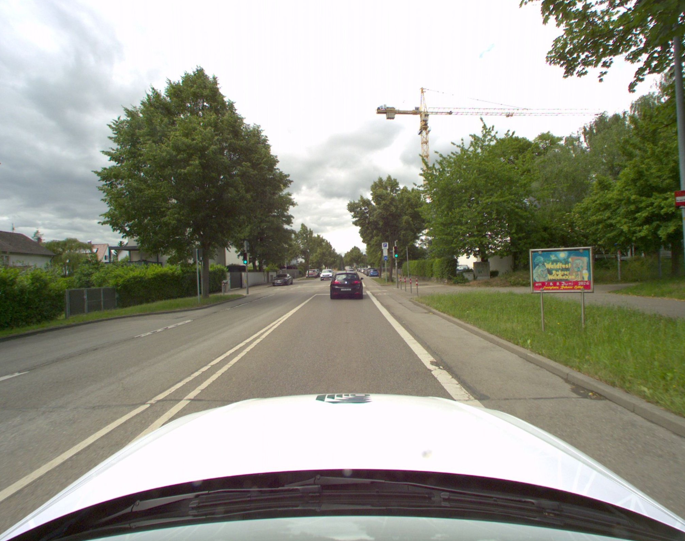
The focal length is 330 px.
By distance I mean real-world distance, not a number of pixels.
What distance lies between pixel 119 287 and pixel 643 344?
2569 cm

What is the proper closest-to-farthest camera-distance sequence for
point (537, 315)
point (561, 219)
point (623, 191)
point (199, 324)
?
point (537, 315) → point (199, 324) → point (623, 191) → point (561, 219)

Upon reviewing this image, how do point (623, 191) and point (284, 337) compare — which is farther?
point (623, 191)

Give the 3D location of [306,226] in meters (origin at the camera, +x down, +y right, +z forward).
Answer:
(-8.36, -7.06, 62.88)

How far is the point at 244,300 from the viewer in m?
19.2

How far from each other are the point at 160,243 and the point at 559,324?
17215 millimetres

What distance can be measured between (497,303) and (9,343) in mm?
13537

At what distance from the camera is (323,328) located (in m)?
8.68

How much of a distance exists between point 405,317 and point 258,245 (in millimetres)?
33898

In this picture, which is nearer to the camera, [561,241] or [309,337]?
[309,337]

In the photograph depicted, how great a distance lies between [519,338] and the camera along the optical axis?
20.7ft

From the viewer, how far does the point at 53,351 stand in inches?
295

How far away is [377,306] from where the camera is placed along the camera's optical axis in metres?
13.6

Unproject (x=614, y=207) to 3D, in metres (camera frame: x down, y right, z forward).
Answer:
(-2.95, 12.89, 15.82)

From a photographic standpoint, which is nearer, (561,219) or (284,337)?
(284,337)

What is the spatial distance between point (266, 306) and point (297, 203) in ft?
106

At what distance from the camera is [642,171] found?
47.2ft

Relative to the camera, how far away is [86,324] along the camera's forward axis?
11725 millimetres

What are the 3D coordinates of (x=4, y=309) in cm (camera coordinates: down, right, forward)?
(168, -1496, 1444)

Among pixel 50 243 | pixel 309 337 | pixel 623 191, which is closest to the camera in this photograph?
pixel 309 337

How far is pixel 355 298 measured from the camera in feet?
59.8

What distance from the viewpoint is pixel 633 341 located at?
17.3ft

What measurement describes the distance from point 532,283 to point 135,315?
14337 millimetres
